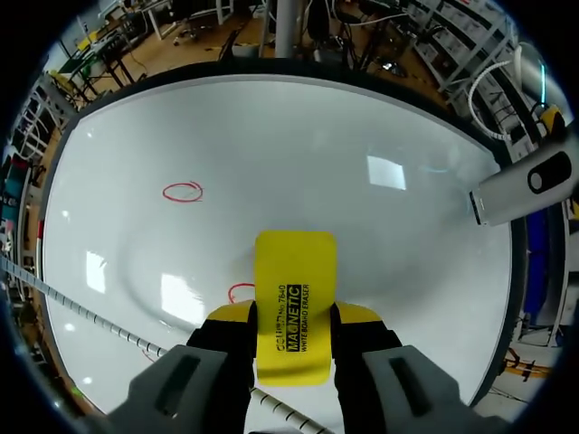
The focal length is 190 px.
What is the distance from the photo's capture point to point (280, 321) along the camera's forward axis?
94 mm

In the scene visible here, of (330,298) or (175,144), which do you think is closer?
(330,298)

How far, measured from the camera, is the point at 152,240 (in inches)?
5.22

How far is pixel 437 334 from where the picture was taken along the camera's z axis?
5.33 inches

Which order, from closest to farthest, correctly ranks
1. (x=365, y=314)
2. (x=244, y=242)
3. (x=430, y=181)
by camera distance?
(x=365, y=314) → (x=244, y=242) → (x=430, y=181)

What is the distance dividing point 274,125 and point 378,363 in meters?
0.185

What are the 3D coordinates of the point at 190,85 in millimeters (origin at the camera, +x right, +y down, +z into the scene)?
(-129, -169, 166)

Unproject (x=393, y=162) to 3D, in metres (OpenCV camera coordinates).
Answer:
(0.098, -0.058, 0.165)

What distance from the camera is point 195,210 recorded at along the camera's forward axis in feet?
0.462

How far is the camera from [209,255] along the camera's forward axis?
136 millimetres

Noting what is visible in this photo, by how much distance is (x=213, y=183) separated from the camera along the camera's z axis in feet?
0.479

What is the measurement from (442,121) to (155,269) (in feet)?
1.308

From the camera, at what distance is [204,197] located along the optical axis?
14.3cm

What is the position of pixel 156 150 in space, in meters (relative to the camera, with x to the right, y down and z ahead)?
(-0.139, -0.072, 0.147)

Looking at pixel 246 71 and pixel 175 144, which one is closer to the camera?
pixel 175 144

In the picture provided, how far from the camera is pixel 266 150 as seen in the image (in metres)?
0.155

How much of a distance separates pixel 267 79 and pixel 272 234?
186 mm

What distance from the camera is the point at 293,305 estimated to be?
9.6 cm

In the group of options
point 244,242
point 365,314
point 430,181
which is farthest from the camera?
point 430,181

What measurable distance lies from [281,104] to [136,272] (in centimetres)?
21.5

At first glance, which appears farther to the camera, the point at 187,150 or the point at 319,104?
the point at 319,104

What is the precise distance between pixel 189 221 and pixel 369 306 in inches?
6.42

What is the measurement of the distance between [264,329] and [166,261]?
0.101 meters
